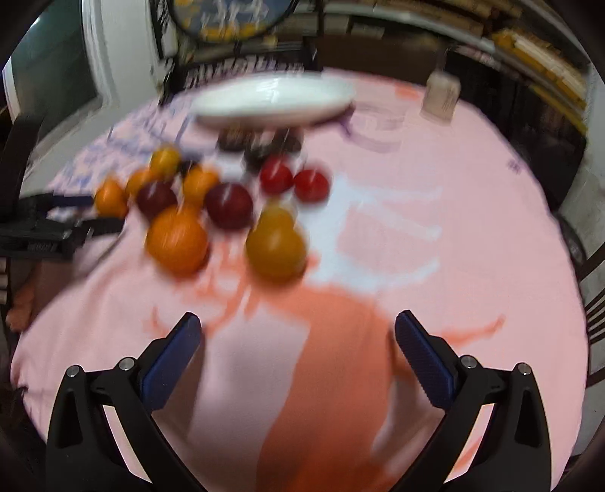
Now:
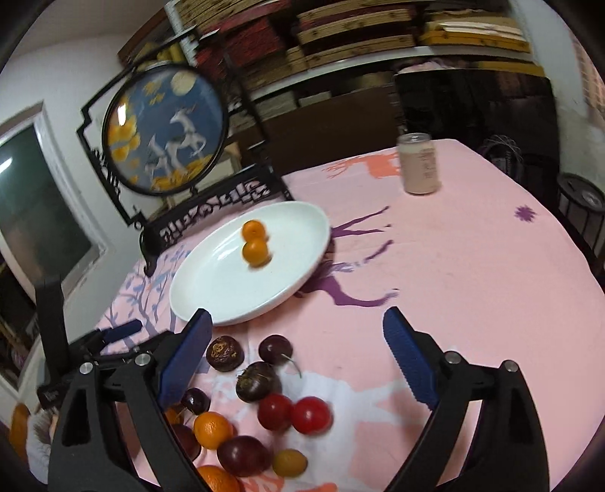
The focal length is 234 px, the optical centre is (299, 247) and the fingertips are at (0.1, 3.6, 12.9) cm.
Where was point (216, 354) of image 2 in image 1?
[229, 137]
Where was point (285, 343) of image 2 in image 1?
[296, 141]
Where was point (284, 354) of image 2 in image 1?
[293, 146]
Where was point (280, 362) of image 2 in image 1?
[289, 148]
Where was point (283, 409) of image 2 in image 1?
[285, 176]
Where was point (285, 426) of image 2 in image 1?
[282, 190]
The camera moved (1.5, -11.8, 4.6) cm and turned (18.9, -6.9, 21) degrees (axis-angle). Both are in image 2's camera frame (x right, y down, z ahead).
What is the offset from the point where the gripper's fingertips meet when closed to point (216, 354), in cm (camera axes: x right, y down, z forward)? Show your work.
In image 1: (229, 137)
Lens distortion: too large to triangulate
Depth ≈ 21.0 cm
Right of the camera ≈ -8.5 cm
Down from the camera ≈ 11.0 cm
From the fingertips = (right, down, depth) - fingertips = (-8.5, 11.0, 21.0) - (0.1, 3.6, 12.9) = (-8.6, 7.4, 8.1) cm
Between the fingers? no
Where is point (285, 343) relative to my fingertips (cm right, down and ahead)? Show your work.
In image 1: (296, 141)
Lens distortion: too large to triangulate
Depth ≈ 20.0 cm
Right of the camera ≈ -1.3 cm
Down from the camera ≈ 8.8 cm
From the fingertips = (right, down, depth) - fingertips = (-1.3, 8.8, 20.0) - (0.1, 3.6, 12.9) = (-1.4, 5.2, 7.1) cm
Between the fingers? no
